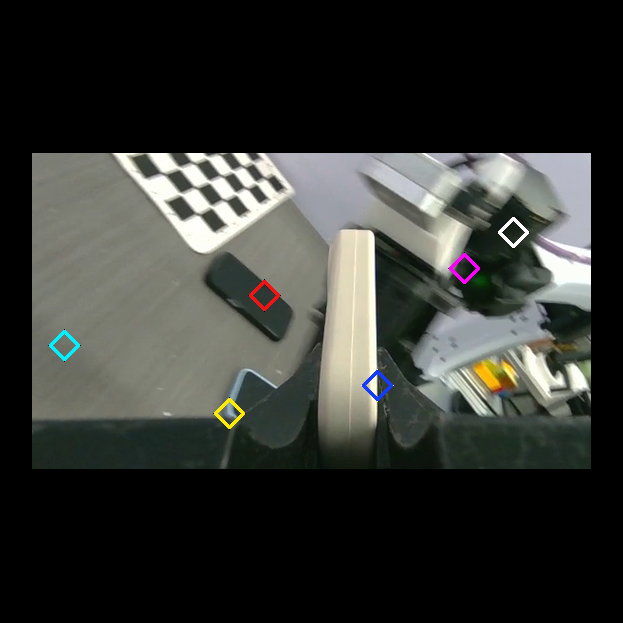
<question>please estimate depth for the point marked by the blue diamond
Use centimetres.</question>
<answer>It's about 9.2 cm away.</answer>
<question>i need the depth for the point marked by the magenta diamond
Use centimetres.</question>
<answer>Estimated at 30.9 cm.</answer>
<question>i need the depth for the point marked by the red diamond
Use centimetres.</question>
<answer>Its depth is about 65.6 cm.</answer>
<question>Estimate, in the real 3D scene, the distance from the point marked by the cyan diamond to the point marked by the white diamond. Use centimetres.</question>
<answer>I'd say 42.6 cm.</answer>
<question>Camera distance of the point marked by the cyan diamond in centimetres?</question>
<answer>Close to 43.6 cm.</answer>
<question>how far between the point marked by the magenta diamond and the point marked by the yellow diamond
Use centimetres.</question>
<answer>My estimate is 34.8 cm.</answer>
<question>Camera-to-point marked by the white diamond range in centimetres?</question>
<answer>About 24.7 cm from the camera.</answer>
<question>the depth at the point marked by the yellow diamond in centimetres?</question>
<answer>Approximately 52.7 cm.</answer>
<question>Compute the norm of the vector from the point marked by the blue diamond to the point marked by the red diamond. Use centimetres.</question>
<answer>The distance is about 57.2 cm.</answer>
